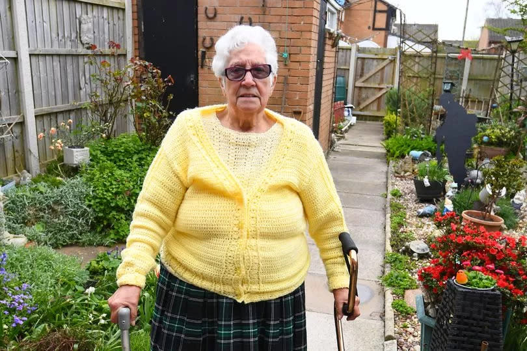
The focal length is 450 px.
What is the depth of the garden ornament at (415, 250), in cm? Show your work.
Endpoints: (399, 251), (429, 247)
Physical size: about 27.9 cm
Apparent size = sqrt((429 - 399)^2 + (251 - 247)^2) = 30 px
Distance from the camera = focal length * physical size / apparent size = 450 * 27.9 / 30 = 418.5 cm
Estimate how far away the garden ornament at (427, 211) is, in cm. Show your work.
Endpoints: (417, 216), (436, 206)
Physical size: about 25.9 cm
Apparent size = sqrt((436 - 417)^2 + (216 - 206)^2) = 21 px
Distance from the camera = focal length * physical size / apparent size = 450 * 25.9 / 21 = 555.0 cm
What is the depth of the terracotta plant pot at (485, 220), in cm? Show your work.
Endpoints: (461, 214), (503, 226)
Physical size: about 41.7 cm
Apparent size = sqrt((503 - 461)^2 + (226 - 214)^2) = 44 px
Distance from the camera = focal length * physical size / apparent size = 450 * 41.7 / 44 = 426.5 cm
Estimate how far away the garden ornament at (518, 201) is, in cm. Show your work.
Endpoints: (519, 191), (519, 209)
Physical size: about 22.0 cm
Apparent size = 209 - 191 = 18 px
Distance from the camera = focal length * physical size / apparent size = 450 * 22.0 / 18 = 550.0 cm
